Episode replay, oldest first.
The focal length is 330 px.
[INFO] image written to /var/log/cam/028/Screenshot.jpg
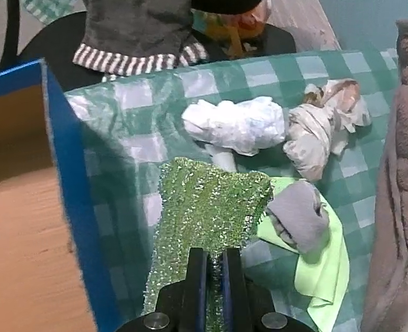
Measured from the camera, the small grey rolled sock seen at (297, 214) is 25.9 centimeters away.
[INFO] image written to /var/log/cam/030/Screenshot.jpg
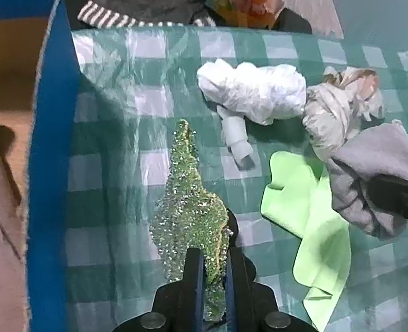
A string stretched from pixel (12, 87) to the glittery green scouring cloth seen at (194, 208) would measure 21.7 centimeters.
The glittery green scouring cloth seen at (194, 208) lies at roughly 15.1 centimeters from the camera.
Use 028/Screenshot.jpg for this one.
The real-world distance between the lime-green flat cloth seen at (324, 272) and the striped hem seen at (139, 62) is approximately 46.7 centimeters.
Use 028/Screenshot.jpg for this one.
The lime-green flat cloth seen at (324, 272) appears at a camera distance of 28.7 centimeters.
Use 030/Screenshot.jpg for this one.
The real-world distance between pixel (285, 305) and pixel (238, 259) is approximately 18.5 centimeters.
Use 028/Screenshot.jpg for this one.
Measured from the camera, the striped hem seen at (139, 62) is 56.5 centimeters away.
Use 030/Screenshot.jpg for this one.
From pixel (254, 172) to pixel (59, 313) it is 19.7 centimeters.
